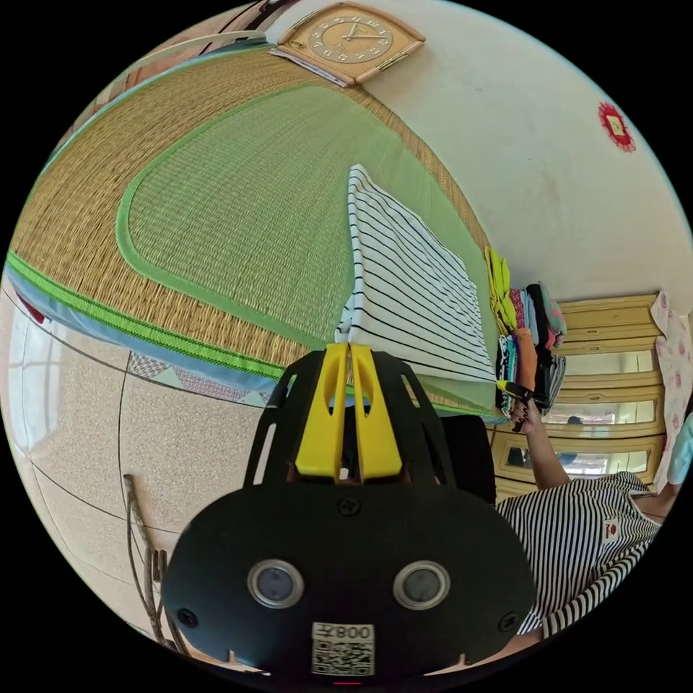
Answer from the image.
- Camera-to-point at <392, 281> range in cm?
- 31.2cm.
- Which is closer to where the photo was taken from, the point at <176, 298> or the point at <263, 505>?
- The point at <263, 505>.
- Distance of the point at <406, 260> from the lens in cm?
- 33.7cm.
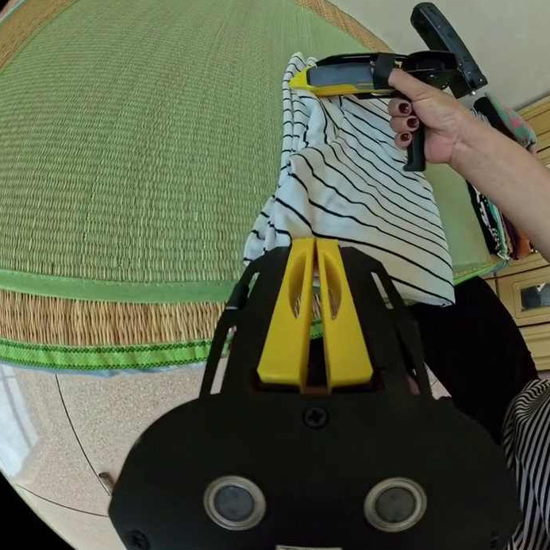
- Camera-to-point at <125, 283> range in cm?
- 13.2cm.
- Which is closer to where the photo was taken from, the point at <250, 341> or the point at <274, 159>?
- The point at <250, 341>.
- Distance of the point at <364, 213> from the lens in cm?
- 20.2cm.
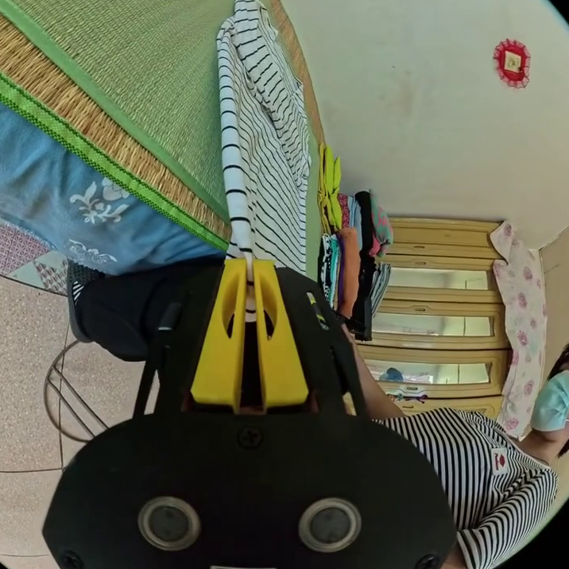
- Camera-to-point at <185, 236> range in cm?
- 21.9cm.
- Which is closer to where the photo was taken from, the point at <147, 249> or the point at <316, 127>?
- The point at <147, 249>.
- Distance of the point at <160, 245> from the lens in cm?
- 22.1cm.
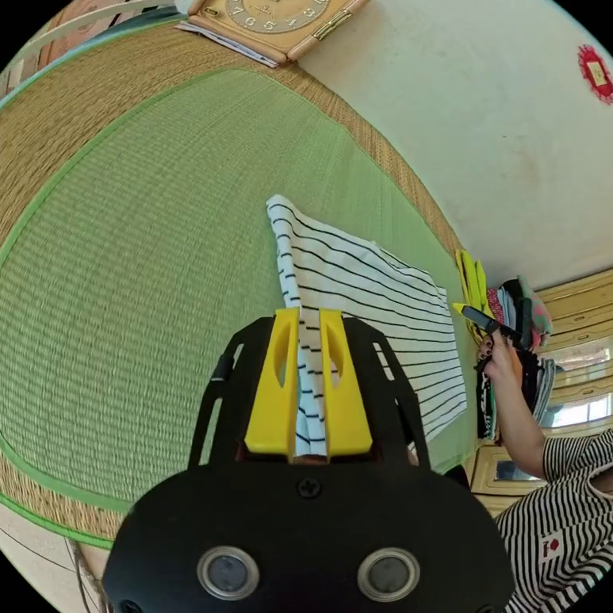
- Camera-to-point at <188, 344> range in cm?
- 16.2cm.
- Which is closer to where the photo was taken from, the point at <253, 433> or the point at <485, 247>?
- The point at <253, 433>.
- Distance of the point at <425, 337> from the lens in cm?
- 39.7cm.
